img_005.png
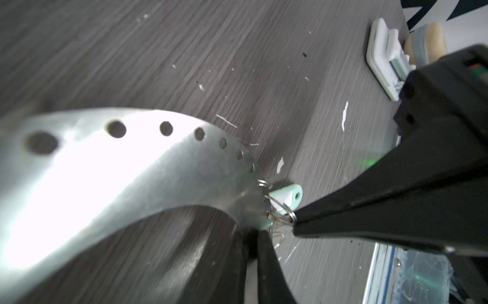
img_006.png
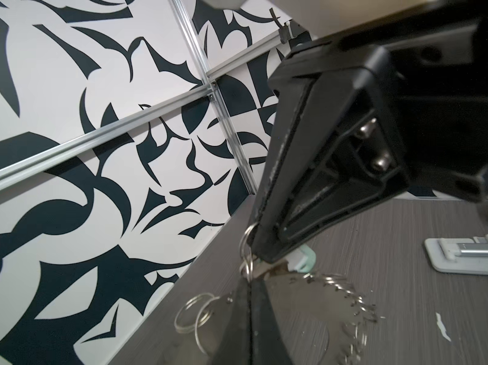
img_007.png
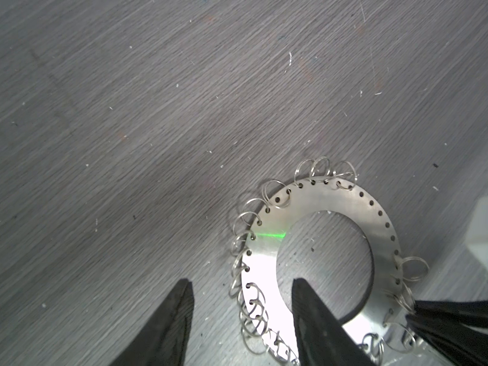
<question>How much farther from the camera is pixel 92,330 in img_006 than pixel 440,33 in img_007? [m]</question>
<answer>0.274</answer>
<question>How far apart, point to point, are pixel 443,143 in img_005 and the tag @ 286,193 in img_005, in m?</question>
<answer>0.090</answer>
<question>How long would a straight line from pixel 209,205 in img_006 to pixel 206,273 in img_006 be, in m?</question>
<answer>0.231</answer>
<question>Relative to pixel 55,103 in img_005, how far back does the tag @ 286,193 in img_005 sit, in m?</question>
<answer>0.064</answer>
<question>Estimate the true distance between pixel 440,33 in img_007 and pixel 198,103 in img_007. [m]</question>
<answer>0.257</answer>
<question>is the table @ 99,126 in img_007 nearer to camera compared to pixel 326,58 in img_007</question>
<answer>yes</answer>
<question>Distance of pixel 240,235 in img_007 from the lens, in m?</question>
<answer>0.164</answer>
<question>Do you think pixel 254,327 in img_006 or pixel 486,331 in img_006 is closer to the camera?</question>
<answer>pixel 254,327 in img_006</answer>
